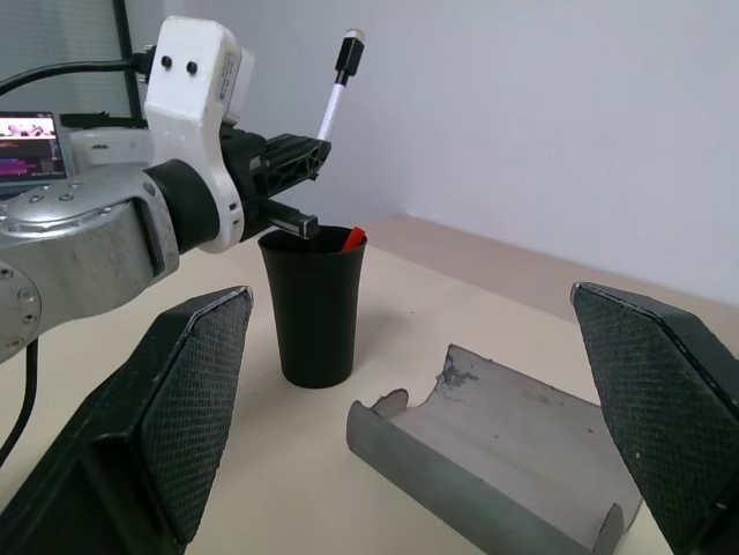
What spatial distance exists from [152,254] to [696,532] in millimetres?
213

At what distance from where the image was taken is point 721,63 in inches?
18.63

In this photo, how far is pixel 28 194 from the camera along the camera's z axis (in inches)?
7.55

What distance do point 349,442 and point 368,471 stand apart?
0.022 metres

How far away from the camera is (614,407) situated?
8.4 cm

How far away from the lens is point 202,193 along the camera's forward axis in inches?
9.02

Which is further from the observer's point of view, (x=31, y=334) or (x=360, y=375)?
(x=360, y=375)

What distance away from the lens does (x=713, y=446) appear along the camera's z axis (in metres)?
0.060

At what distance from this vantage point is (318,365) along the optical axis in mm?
351

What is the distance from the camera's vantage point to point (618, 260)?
1.983ft

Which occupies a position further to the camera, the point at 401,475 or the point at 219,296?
the point at 401,475

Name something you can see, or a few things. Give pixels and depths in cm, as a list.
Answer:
- red-ended marker (355,239): 35.7 cm

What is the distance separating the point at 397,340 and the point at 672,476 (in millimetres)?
361

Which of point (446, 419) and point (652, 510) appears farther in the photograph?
point (446, 419)

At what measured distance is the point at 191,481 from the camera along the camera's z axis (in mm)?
68

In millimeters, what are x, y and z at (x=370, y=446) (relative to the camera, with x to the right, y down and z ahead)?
(4, 104, 279)

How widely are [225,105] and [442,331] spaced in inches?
11.60

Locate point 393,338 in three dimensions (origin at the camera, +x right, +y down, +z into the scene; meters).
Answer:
(0.027, 0.058, 0.430)
